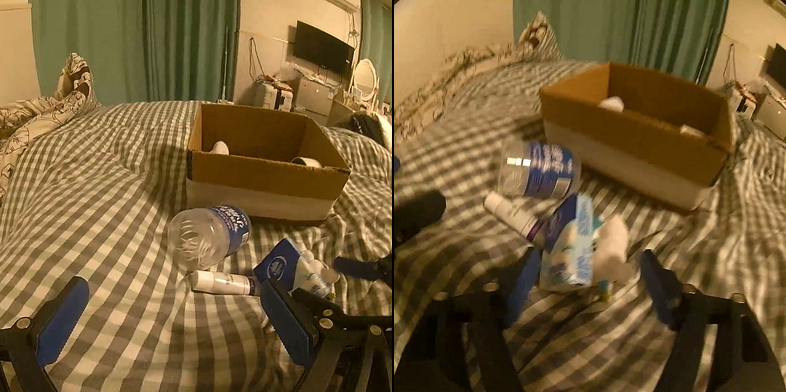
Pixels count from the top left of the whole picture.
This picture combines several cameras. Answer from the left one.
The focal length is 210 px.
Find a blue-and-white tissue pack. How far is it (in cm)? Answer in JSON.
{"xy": [280, 265], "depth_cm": 18.5}
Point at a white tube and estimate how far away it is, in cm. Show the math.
Position in the image: (223, 282)
Endpoints: (220, 295), (222, 272)
Span in pixels = √((222 − 220)² + (295 − 272)²) = 23 px
Real span ≈ 2.2 cm
Distance from the camera = focal length × real span ÷ span in pixels = 210 × 2.2 ÷ 23 = 20.1 cm
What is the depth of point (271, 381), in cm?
9.7
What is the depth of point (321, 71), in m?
1.347
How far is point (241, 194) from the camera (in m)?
0.247
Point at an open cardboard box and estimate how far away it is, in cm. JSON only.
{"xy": [263, 180], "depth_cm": 22.4}
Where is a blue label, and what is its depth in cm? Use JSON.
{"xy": [234, 227], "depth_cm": 21.2}
